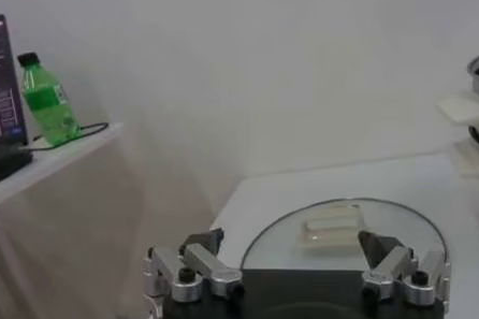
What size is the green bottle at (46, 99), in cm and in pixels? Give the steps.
Actual span ≈ 16.5 cm
Edges: (24, 54), (67, 140)
Span in the image = sqrt((67 - 24)^2 + (140 - 54)^2) = 96 px
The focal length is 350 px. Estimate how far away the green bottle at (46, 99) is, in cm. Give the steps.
Distance from the camera = focal length * actual span / span in the image = 350 * 16.5 / 96 = 60.2 cm
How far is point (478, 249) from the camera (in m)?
0.44
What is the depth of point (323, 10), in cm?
65.8
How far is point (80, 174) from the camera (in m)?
0.96
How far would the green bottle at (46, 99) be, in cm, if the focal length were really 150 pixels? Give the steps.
Distance from the camera = focal length * actual span / span in the image = 150 * 16.5 / 96 = 25.8 cm
